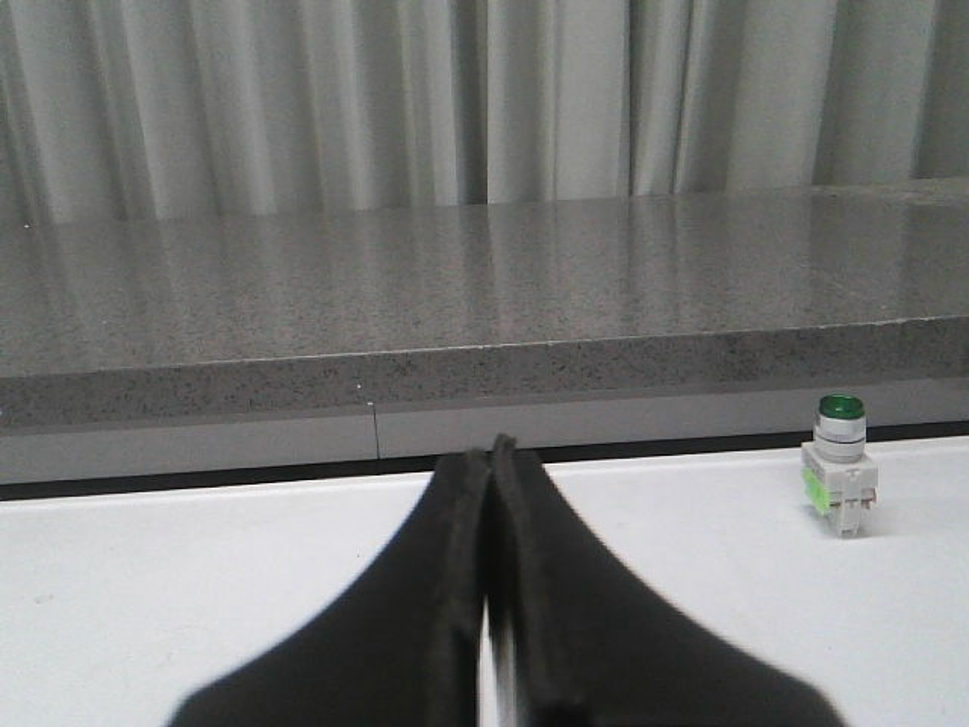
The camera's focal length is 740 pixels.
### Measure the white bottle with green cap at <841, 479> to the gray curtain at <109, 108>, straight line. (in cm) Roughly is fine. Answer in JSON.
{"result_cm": 111}

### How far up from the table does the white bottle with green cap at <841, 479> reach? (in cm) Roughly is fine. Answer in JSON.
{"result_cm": 8}

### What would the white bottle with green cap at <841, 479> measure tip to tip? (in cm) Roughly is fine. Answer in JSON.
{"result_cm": 8}

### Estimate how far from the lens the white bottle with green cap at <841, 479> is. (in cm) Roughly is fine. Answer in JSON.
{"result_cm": 43}

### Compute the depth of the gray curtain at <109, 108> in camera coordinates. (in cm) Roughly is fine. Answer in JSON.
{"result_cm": 112}

